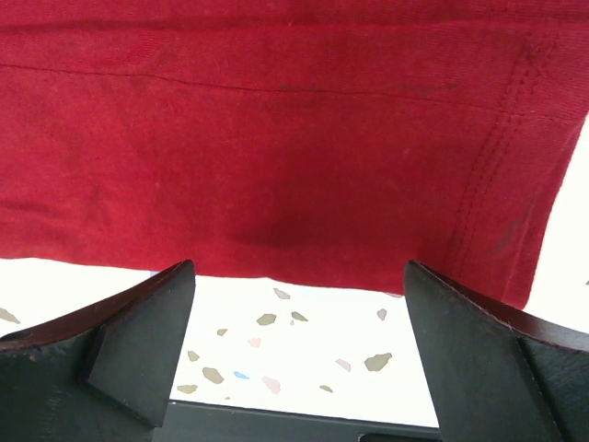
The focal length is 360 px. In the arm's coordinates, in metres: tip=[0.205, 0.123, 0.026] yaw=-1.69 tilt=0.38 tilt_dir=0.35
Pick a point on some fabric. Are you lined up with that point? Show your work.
Fabric: at (304, 142)
Spot straight below the gripper: (305, 246)
Gap right in the image ≈ -0.001 m
Gap up in the image ≈ 0.048 m
Image right, in the arm's axes = (cos(yaw), sin(yaw)) = (cos(-1.69), sin(-1.69)) = (-0.119, -0.993)
Image up, in the arm's axes = (-sin(yaw), cos(yaw)) = (0.993, -0.119)
Move = gap right * image right + gap up * image up = -0.001 * (-0.119, -0.993) + 0.048 * (0.993, -0.119) = (0.048, -0.005) m
Goal = tip + move = (0.205, 0.123) + (0.048, -0.005) = (0.253, 0.118) m
Length of the move = sqrt(0.048^2 + (-0.005)^2) = 0.048 m
Lined up (within 0.02 m)? 0.048 >= 0.02, so no
